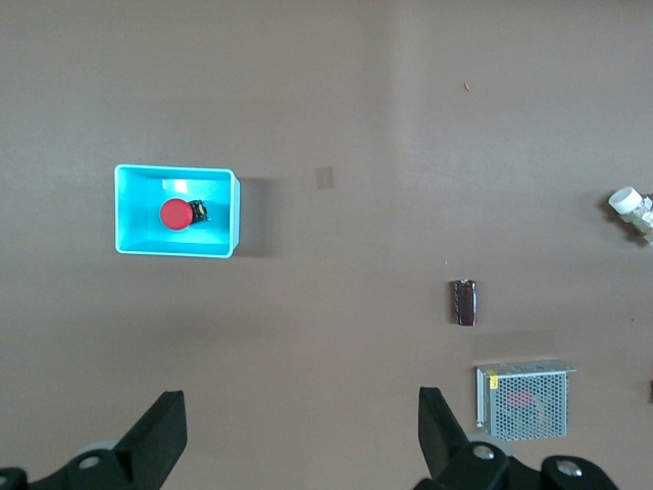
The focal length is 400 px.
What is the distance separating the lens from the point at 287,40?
20.87 inches

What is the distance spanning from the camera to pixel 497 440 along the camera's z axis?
561 millimetres

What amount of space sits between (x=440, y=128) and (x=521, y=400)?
1.312ft

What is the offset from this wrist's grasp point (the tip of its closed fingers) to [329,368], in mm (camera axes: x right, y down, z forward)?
(9, 112, 416)

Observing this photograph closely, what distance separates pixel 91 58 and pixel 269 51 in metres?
0.24

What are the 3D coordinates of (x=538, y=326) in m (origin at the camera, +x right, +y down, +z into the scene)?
(0.307, 0.113, 0.579)

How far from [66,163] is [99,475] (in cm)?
56.6

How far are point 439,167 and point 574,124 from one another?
0.20m

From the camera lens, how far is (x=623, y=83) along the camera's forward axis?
54.3 cm

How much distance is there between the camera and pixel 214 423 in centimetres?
58.6

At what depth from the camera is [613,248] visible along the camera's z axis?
569 millimetres

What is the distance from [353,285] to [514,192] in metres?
0.26

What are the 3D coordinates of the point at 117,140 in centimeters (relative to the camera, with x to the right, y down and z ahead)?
(-29.2, -15.0, 54.1)

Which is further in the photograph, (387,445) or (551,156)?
(387,445)

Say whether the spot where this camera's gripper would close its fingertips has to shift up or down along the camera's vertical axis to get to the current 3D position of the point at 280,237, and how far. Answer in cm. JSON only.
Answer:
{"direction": "up", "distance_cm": 7.9}

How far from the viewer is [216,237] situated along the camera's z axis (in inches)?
21.97

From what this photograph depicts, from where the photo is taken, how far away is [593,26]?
1.750 feet

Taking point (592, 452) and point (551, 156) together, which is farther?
point (592, 452)

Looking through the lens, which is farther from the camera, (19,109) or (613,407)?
(613,407)

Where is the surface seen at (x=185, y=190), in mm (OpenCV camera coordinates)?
(-202, -82, 550)

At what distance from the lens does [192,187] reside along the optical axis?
55.0cm

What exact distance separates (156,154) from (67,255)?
192 mm

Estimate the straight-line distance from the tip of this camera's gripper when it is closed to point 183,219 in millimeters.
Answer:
366

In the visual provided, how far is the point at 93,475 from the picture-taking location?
9.8 centimetres

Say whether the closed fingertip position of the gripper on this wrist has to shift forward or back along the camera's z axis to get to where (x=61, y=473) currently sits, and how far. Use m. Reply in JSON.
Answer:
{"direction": "back", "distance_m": 0.062}
